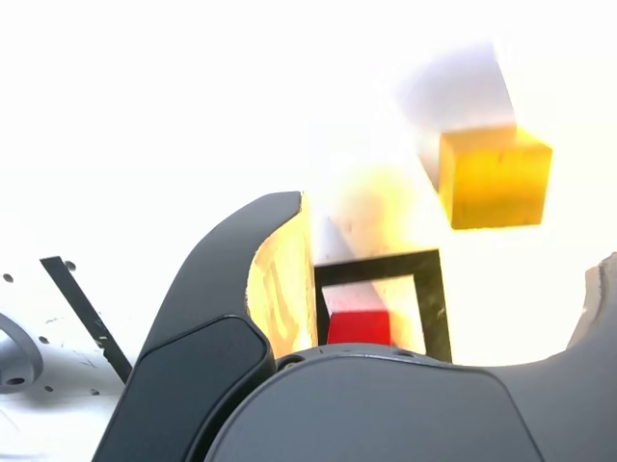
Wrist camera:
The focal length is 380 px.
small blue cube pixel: Not in this picture
red cube in view: True
estimated depth of the surface at 34,120: 0.232 meters
measured distance the surface at 517,110 to the surface at 399,189: 0.070 meters
yellow cube (x, y): 494,176
